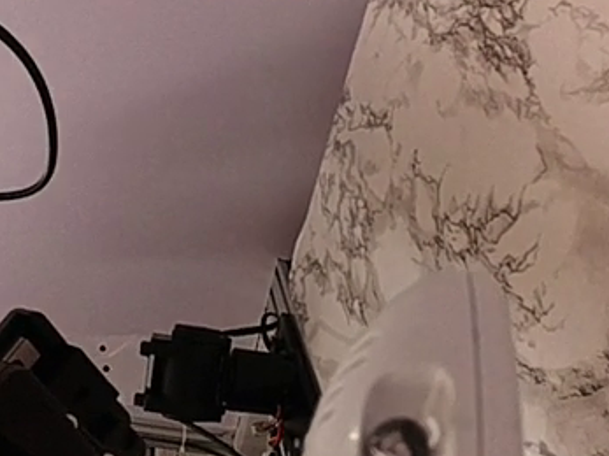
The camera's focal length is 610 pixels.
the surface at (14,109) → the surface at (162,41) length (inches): 7.6
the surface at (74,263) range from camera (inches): 28.6
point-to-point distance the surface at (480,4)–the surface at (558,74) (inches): 4.6
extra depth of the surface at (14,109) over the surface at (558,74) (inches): 15.2
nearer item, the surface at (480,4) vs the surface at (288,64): surface at (480,4)
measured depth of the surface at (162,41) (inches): 25.6
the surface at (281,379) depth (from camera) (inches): 22.1
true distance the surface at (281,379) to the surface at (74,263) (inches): 13.0
